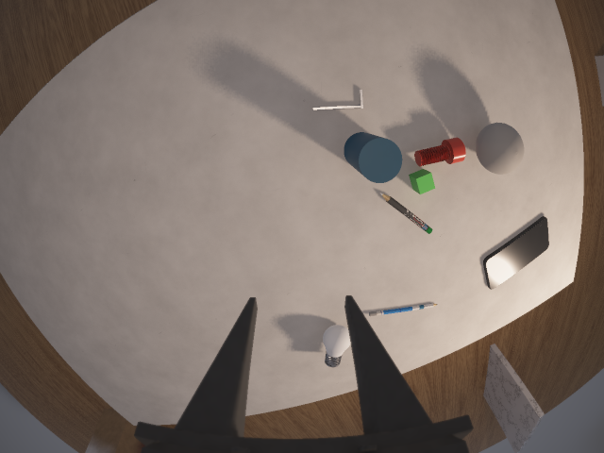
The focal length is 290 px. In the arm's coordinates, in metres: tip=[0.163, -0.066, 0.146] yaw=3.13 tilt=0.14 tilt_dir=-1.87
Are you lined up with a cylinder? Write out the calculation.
Cylinder: at (373, 157)
Going straight down, the gripper lands at: (291, 182)
Offset right in the picture ≈ 0.077 m
Offset up in the picture ≈ 0.042 m
Picture right, in the arm's axes = (cos(yaw), sin(yaw)) = (cos(3.13), sin(3.13)) = (-1.000, 0.012)
Picture up, in the arm's axes = (-sin(yaw), cos(yaw)) = (-0.012, -1.000)
Move = offset right × picture right + offset up × picture up = 0.077 × (-1.000, 0.012) + 0.042 × (-0.012, -1.000) = (-0.078, -0.041) m
New position = tip + move = (0.163, -0.066) + (-0.078, -0.041) = (0.085, -0.107) m
Length of the move = √((-0.078)² + (-0.041)²) = 0.088 m
Lined up (within 0.02 m)? 0.088 ≥ 0.02, so no
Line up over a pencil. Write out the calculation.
Pencil: at (407, 213)
Going straight down, the gripper lands at: (291, 182)
Offset right in the picture ≈ 0.146 m
Offset up in the picture ≈ -0.040 m
Picture right, in the arm's axes = (cos(yaw), sin(yaw)) = (cos(3.13), sin(3.13)) = (-1.000, 0.012)
Picture up, in the arm's axes = (-sin(yaw), cos(yaw)) = (-0.012, -1.000)
Move = offset right × picture right + offset up × picture up = 0.146 × (-1.000, 0.012) + (-0.040) × (-0.012, -1.000) = (-0.146, 0.042) m
New position = tip + move = (0.163, -0.066) + (-0.146, 0.042) = (0.017, -0.024) m
Length of the move = √((-0.146)² + 0.042²) = 0.152 m
Lined up before moving (within 0.02 m)? 0.152 ≥ 0.02, so no
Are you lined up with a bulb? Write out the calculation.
Bulb: at (335, 343)
Going straight down, the gripper lands at: (291, 182)
Offset right in the picture ≈ 0.055 m
Offset up in the picture ≈ -0.222 m
Picture right, in the arm's axes = (cos(yaw), sin(yaw)) = (cos(3.13), sin(3.13)) = (-1.000, 0.012)
Picture up, in the arm's axes = (-sin(yaw), cos(yaw)) = (-0.012, -1.000)
Move = offset right × picture right + offset up × picture up = 0.055 × (-1.000, 0.012) + (-0.222) × (-0.012, -1.000) = (-0.052, 0.223) m
New position = tip + move = (0.163, -0.066) + (-0.052, 0.223) = (0.111, 0.157) m
Length of the move = √((-0.052)² + 0.223²) = 0.229 m
Lined up (within 0.02 m)? 0.229 ≥ 0.02, so no
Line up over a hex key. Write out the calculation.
Hex key: at (343, 106)
Going straight down, the gripper lands at: (291, 182)
Offset right in the picture ≈ 0.060 m
Offset up in the picture ≈ 0.090 m
Picture right, in the arm's axes = (cos(yaw), sin(yaw)) = (cos(3.13), sin(3.13)) = (-1.000, 0.012)
Picture up, in the arm's axes = (-sin(yaw), cos(yaw)) = (-0.012, -1.000)
Move = offset right × picture right + offset up × picture up = 0.060 × (-1.000, 0.012) + 0.090 × (-0.012, -1.000) = (-0.061, -0.089) m
New position = tip + move = (0.163, -0.066) + (-0.061, -0.089) = (0.102, -0.155) m
Length of the move = √((-0.061)² + (-0.089)²) = 0.108 m
Lined up before moving (within 0.02 m)? 0.108 ≥ 0.02, so no
